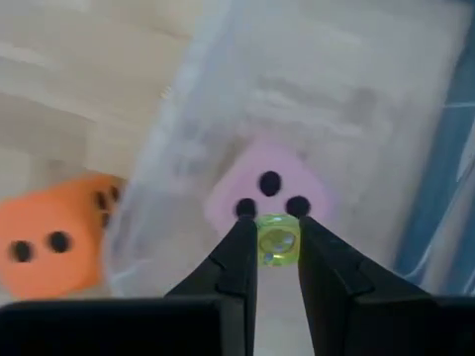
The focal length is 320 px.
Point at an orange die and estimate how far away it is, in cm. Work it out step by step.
Pixel: (47, 223)
Edge pixels: (46, 190), (78, 290)
Span in the image = √((78 - 46)² + (290 - 190)²) = 105 px
Real span ≈ 7.5 cm
Depth = focal length · real span / span in the image = 320 · 7.5 / 105 = 22.9 cm
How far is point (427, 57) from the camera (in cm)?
29.5
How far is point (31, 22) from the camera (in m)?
0.29
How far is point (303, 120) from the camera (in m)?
0.30
